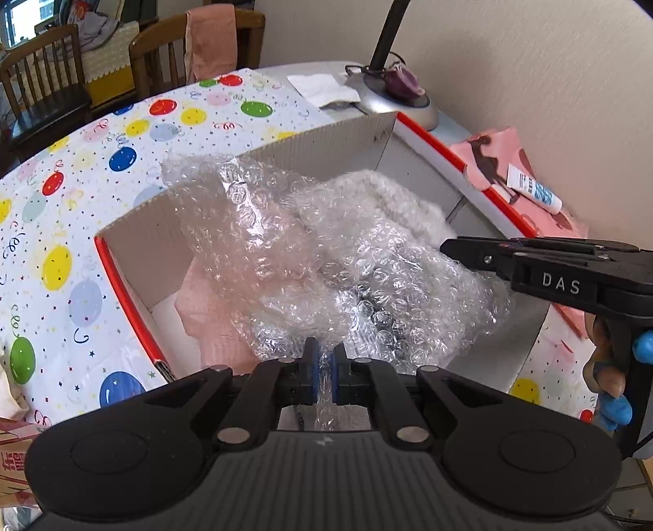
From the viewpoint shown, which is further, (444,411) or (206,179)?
(206,179)

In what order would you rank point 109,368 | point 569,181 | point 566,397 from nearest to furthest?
point 109,368 → point 566,397 → point 569,181

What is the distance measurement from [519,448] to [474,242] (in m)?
0.128

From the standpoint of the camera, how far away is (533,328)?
0.542ft

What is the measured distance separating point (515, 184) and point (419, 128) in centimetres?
27.6

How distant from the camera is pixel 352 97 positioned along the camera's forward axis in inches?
16.49

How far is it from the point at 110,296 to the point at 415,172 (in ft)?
0.993

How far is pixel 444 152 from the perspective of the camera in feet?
0.788

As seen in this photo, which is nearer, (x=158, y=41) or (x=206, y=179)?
(x=206, y=179)

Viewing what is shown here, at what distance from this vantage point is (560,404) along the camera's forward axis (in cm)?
24.5

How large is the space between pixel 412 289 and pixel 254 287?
7.9cm

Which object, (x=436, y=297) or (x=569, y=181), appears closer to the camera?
(x=436, y=297)

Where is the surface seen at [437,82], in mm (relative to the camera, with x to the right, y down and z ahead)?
(236, -391, 513)

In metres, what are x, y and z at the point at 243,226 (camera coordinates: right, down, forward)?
(-0.039, -0.022, 0.144)

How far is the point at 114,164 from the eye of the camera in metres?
0.285

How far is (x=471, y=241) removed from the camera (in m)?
0.155

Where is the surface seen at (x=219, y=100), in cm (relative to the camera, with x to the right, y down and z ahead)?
(-15.2, -25.0, 37.8)

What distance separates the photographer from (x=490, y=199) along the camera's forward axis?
0.744 feet

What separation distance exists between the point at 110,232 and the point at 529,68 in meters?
0.631

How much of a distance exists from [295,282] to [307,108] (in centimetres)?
34.9

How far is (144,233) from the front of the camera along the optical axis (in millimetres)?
160

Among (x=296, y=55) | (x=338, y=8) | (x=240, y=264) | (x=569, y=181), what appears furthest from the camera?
(x=296, y=55)

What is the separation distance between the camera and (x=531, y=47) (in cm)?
33.0
